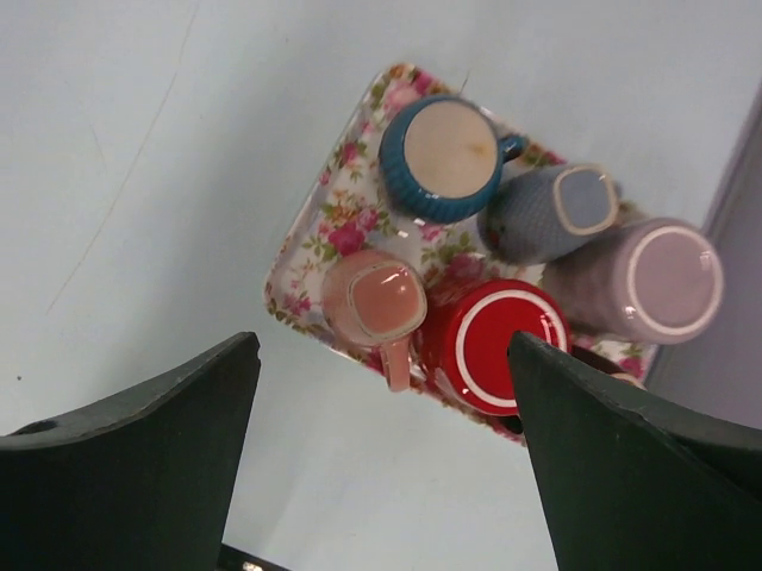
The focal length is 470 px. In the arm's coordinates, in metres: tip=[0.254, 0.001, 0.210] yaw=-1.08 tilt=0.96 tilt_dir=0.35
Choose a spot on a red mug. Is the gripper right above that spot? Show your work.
Red mug: pixel (472, 321)
Where the gripper would land: (345, 330)
Offset right in the image ≈ 0.073 m
Offset up in the image ≈ 0.004 m
Image right, in the arm's axes = (cos(yaw), sin(yaw)) = (cos(-1.08), sin(-1.08)) = (0.471, -0.882)
Image up, in the arm's axes = (-sin(yaw), cos(yaw)) = (0.882, 0.471)
Move = offset right × image right + offset up × image up = 0.073 × (0.471, -0.882) + 0.004 × (0.882, 0.471) = (0.038, -0.063) m
New position = tip + move = (0.254, 0.001) + (0.038, -0.063) = (0.292, -0.062) m
Distance to move = √(0.038² + (-0.063)²) = 0.074 m
Lined up (within 0.02 m)? 0.074 ≥ 0.02, so no
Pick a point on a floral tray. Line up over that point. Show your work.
Floral tray: pixel (345, 217)
Where the gripper would land: (345, 330)
Offset right in the image ≈ 0.008 m
Offset up in the image ≈ 0.082 m
Image right, in the arm's axes = (cos(yaw), sin(yaw)) = (cos(-1.08), sin(-1.08)) = (0.471, -0.882)
Image up, in the arm's axes = (-sin(yaw), cos(yaw)) = (0.882, 0.471)
Move = offset right × image right + offset up × image up = 0.008 × (0.471, -0.882) + 0.082 × (0.882, 0.471) = (0.076, 0.032) m
New position = tip + move = (0.254, 0.001) + (0.076, 0.032) = (0.330, 0.033) m
Distance to move = √(0.076² + 0.032²) = 0.082 m
Lined up already (within 0.02 m)? 0.082 ≥ 0.02, so no
